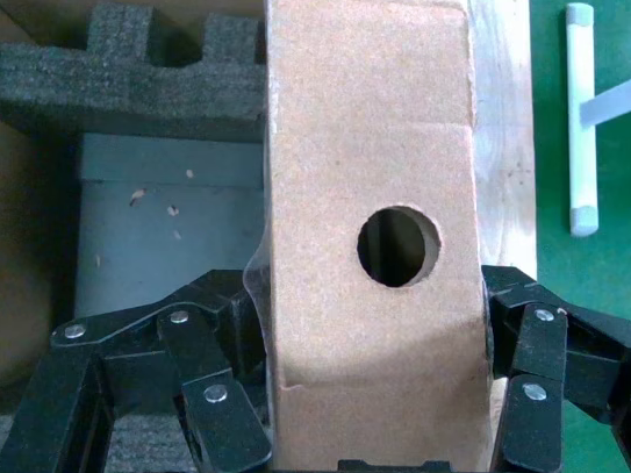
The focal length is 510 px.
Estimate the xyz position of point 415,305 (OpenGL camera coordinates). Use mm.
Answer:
(24, -16, -120)

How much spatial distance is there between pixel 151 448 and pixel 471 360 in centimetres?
30.8

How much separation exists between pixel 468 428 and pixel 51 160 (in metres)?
0.433

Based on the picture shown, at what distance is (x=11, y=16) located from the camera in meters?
0.364

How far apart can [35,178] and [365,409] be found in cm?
40.2

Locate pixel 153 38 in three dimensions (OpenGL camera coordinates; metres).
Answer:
(-0.120, 0.147, -0.380)

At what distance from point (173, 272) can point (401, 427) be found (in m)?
0.380

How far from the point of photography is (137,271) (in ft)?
1.522

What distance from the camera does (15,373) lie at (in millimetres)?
419

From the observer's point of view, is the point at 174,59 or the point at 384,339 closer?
the point at 384,339

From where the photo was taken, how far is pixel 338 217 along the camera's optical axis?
0.118 meters

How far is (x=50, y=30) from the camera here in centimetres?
38.8

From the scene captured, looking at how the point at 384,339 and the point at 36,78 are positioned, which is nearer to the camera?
the point at 384,339

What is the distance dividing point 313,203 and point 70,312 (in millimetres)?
416

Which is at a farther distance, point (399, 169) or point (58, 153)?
point (58, 153)

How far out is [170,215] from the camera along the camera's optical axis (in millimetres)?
465

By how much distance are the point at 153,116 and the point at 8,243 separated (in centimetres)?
15.0

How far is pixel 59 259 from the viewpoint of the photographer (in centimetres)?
45.8

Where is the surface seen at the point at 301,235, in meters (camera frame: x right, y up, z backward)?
(-0.003, 0.000, -0.117)

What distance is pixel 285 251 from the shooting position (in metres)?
0.116

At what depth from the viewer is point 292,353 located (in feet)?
0.379
